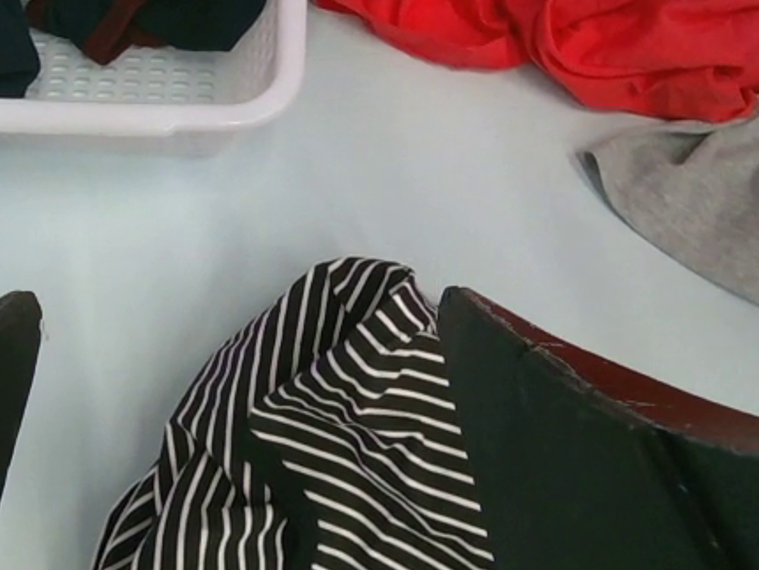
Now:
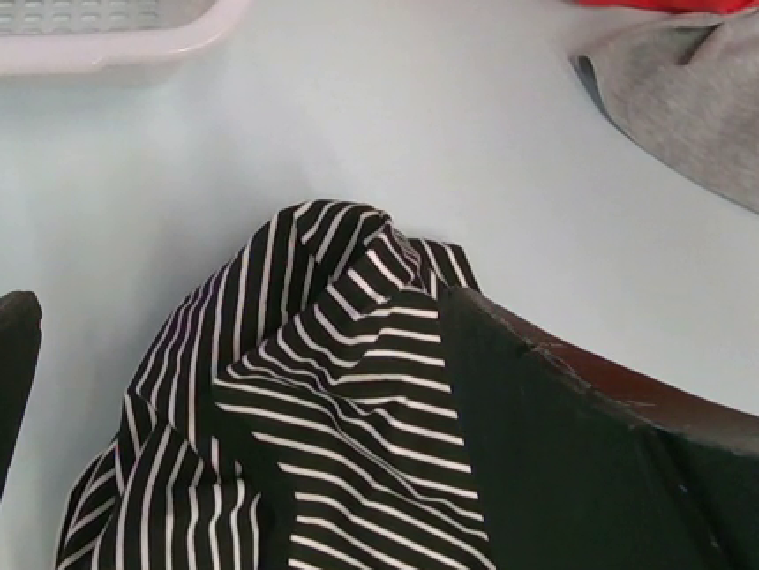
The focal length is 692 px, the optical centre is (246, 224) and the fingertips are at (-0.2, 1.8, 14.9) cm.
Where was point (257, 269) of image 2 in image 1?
[294, 314]
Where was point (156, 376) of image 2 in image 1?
[196, 408]
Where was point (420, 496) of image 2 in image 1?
[434, 532]
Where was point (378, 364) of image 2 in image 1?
[399, 402]
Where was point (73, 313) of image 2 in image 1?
[124, 350]
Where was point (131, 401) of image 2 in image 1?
[172, 430]
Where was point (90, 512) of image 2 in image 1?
[129, 529]
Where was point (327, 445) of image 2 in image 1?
[349, 480]
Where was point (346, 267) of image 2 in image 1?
[375, 309]
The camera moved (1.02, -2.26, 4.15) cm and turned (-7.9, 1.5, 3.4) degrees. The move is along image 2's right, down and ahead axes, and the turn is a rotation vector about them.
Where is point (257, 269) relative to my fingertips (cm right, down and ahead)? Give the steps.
Same point in image 1: (294, 314)
Lens distortion: small
With the camera's turn undone = (294, 314) rotated by (7.9, -1.5, -3.4) degrees = (278, 216)
Disparity in y = 216 - 269 = -53 px
Pixels from centre = 216 - 224 = -8 px
Depth = (focal length * move down - pixels from centre * move ahead) / disparity = (692 * (-2.26) - (-8) * 4.15) / (-53) = (-1563.92 - (-33.2)) / (-53) = -1530.72 / (-53) = 28.9 cm
Right of the camera = (x - centre x) * depth / focal length = (257 - 246) * 28.9 / 692 = 0.5 cm
Down from the camera = (y - centre y) * depth / focal length = (269 - 224) * 28.9 / 692 = 1.9 cm
Offset = (right, down, depth) - fingertips = (0.5, 1.9, 28.9) - (-0.2, 1.8, 14.9) = (0.7, 0.1, 14.0) cm
Between the fingers? no
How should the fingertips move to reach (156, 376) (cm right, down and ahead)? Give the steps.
Same point in image 1: (196, 408)
Lens distortion: small
With the camera's turn undone = (196, 408) rotated by (7.9, -1.5, -3.4) degrees = (187, 312)
Disparity in y = 312 - 376 = -64 px
Pixels from centre = 312 - 224 = 88 px
Depth = (focal length * move down - pixels from centre * move ahead) / disparity = (692 * (-2.26) - 88 * 4.15) / (-64) = (-1563.92 - 365.2) / (-64) = -1929.12 / (-64) = 30.1 cm
Right of the camera = (x - centre x) * depth / focal length = (156 - 246) * 30.1 / 692 = -3.9 cm
Down from the camera = (y - centre y) * depth / focal length = (376 - 224) * 30.1 / 692 = 6.6 cm
Offset = (right, down, depth) - fingertips = (-3.9, 6.6, 30.1) - (-0.2, 1.8, 14.9) = (-3.7, 4.8, 15.2) cm
Between the fingers? no
